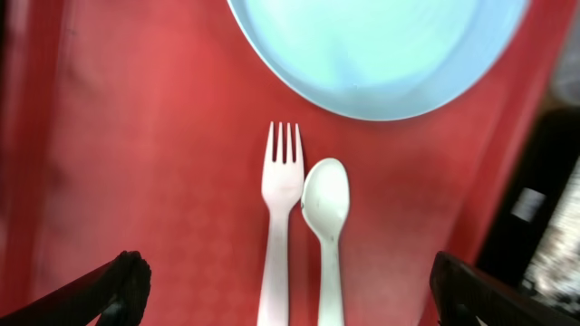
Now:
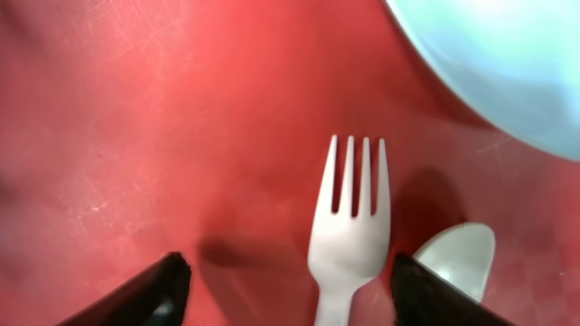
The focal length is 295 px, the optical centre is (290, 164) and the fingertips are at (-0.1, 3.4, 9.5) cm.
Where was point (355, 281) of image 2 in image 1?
[290, 198]
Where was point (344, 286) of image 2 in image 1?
[284, 203]
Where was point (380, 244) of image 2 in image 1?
[301, 176]
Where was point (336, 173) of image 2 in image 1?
[274, 141]
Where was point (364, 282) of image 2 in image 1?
[296, 201]
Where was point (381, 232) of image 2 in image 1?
[301, 169]
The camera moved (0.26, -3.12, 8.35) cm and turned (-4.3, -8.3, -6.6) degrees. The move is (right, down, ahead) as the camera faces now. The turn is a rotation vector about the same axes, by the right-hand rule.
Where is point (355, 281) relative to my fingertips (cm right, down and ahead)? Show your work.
Match in image 1: (290, 198)
Lens distortion: small
Without the rotation = (290, 198) rotated by (4.3, 8.3, 6.6) degrees = (330, 178)
Parallax in y = 178 - 281 = -103 px
Pixels from centre = 178 - 164 = 14 px
Depth = (focal length * move down - pixels from centre * move ahead) / parallax = (295 * (-3.12) - 14 * 8.35) / (-103) = (-920.4 - 116.9) / (-103) = -1037.3 / (-103) = 10.1 cm
Right of the camera = (x - centre x) * depth / focal length = (355 - 290) * 10.1 / 295 = 2.2 cm
Down from the camera = (y - centre y) * depth / focal length = (281 - 164) * 10.1 / 295 = 4.0 cm
From the fingertips = (right, down, depth) - fingertips = (2.2, 4.0, 10.1) - (-0.1, 3.4, 9.5) = (2.3, 0.6, 0.6) cm
Between the fingers? maybe
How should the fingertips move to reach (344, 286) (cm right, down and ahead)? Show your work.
Match in image 1: (284, 203)
Lens distortion: small
Without the rotation = (284, 203) rotated by (4.3, 8.3, 6.6) degrees = (324, 182)
Parallax in y = 182 - 286 = -104 px
Pixels from centre = 182 - 164 = 18 px
Depth = (focal length * move down - pixels from centre * move ahead) / parallax = (295 * (-3.12) - 18 * 8.35) / (-104) = (-920.4 - 150.3) / (-104) = -1070.7 / (-104) = 10.3 cm
Right of the camera = (x - centre x) * depth / focal length = (344 - 290) * 10.3 / 295 = 1.9 cm
Down from the camera = (y - centre y) * depth / focal length = (286 - 164) * 10.3 / 295 = 4.3 cm
From the fingertips = (right, down, depth) - fingertips = (1.9, 4.3, 10.3) - (-0.1, 3.4, 9.5) = (2.0, 0.9, 0.8) cm
Between the fingers? maybe
